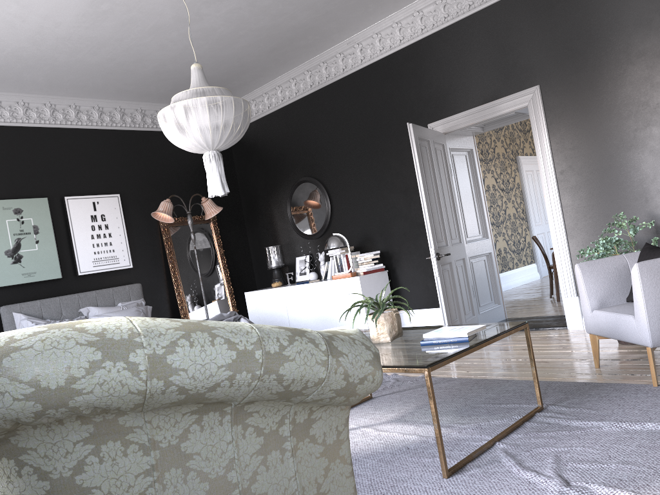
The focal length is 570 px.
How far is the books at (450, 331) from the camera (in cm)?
339.8
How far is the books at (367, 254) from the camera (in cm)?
742.8
